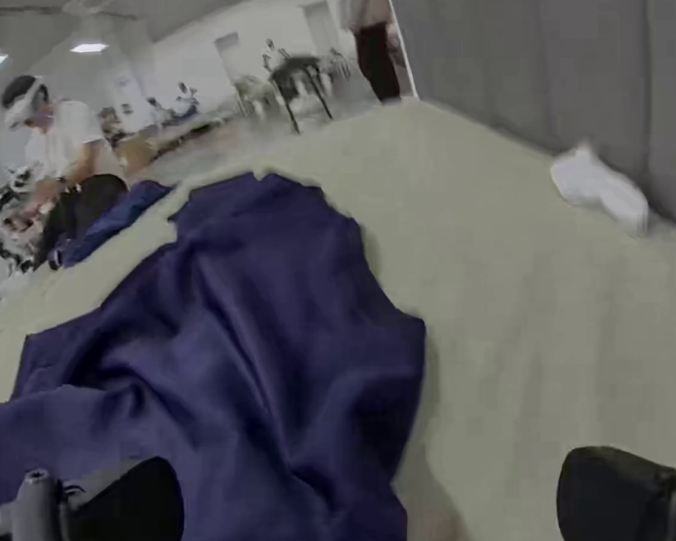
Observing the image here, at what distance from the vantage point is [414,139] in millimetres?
545

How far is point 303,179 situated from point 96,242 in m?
0.660

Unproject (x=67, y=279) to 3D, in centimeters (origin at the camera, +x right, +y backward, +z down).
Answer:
(-65.2, -65.9, 1.1)

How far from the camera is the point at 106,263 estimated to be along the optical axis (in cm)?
60.0

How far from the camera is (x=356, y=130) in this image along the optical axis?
2.233 feet

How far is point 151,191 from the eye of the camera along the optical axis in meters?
0.887

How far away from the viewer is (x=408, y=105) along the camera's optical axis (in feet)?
2.504

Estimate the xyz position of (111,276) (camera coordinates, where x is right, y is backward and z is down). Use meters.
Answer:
(-0.406, -0.528, 0.005)

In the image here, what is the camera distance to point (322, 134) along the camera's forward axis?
748 millimetres

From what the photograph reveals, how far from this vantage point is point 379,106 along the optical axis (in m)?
0.818

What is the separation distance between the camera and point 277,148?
0.776 metres

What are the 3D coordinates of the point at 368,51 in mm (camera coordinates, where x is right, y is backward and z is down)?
(189, -2180, -1611)

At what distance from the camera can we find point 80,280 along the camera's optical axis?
596 millimetres
